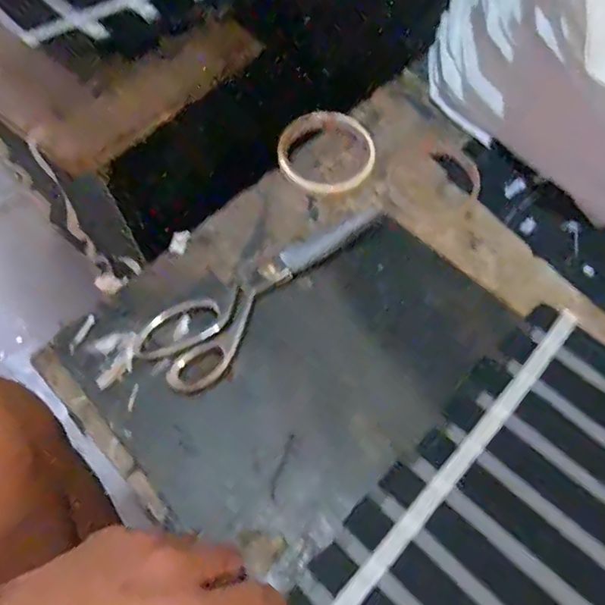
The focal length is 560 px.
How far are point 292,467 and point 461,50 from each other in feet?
1.357

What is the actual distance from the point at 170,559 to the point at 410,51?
1.851ft

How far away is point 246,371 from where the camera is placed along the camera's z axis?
42.3cm

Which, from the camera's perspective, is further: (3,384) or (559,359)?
(559,359)

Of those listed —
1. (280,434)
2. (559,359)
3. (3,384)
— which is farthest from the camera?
(559,359)

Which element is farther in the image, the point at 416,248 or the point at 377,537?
the point at 416,248

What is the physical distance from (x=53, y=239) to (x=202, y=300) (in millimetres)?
753

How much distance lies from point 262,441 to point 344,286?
0.463 ft

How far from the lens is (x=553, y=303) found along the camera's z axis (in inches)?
17.98

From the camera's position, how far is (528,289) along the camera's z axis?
1.523 ft

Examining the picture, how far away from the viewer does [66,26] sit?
0.344 m

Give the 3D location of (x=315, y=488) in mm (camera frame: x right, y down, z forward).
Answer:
(9, 129, 385)

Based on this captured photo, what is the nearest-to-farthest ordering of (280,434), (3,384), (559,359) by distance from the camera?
(3,384), (280,434), (559,359)

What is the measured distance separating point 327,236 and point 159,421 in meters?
0.206

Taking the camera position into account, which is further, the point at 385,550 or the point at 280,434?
the point at 280,434

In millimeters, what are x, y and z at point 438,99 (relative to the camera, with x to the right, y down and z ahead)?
(133, -198, 543)

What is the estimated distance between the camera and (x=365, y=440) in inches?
15.69

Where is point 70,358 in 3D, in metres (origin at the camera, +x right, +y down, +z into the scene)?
(-0.179, 0.043, 0.432)

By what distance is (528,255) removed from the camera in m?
0.482

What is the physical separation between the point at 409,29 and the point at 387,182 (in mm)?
215

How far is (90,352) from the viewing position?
438 millimetres

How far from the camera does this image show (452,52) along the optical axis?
53.6cm

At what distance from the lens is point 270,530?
37.1 cm
